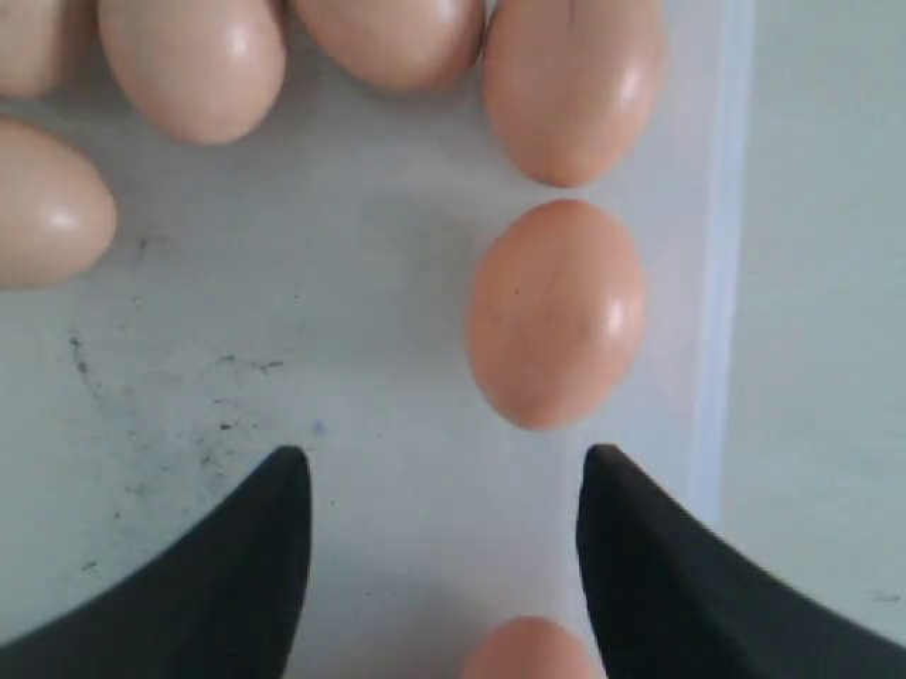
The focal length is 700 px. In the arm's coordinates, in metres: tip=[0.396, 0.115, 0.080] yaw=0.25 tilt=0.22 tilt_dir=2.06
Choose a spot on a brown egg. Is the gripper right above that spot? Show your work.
Brown egg: at (401, 45)
Going straight down, the gripper lands at: (458, 387)
Gap right in the picture ≈ -0.014 m
Gap up in the picture ≈ 0.083 m
Picture right, in the arm's axes = (cos(yaw), sin(yaw)) = (cos(0.25), sin(0.25)) = (0.969, 0.247)
Picture up, in the arm's axes = (-sin(yaw), cos(yaw)) = (-0.247, 0.969)
Move = gap right · picture right + gap up · picture up = -0.014 · (0.969, 0.247) + 0.083 · (-0.247, 0.969) = (-0.034, 0.077) m
Goal = tip + move = (0.396, 0.115) + (-0.034, 0.077) = (0.362, 0.192) m
Length of the move = √((-0.034)² + 0.077²) = 0.084 m
Lined up (within 0.02 m)? 0.084 ≥ 0.02, so no
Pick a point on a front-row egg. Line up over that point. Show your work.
Front-row egg: at (58, 211)
Going straight down, the gripper lands at: (458, 387)
Gap right in the picture ≈ -0.090 m
Gap up in the picture ≈ 0.046 m
Picture right, in the arm's axes = (cos(yaw), sin(yaw)) = (cos(0.25), sin(0.25)) = (0.969, 0.247)
Picture up, in the arm's axes = (-sin(yaw), cos(yaw)) = (-0.247, 0.969)
Move = gap right · picture right + gap up · picture up = -0.090 · (0.969, 0.247) + 0.046 · (-0.247, 0.969) = (-0.099, 0.022) m
Goal = tip + move = (0.396, 0.115) + (-0.099, 0.022) = (0.297, 0.137) m
Length of the move = √((-0.099)² + 0.022²) = 0.101 m
Lined up already (within 0.02 m)? 0.101 ≥ 0.02, so no
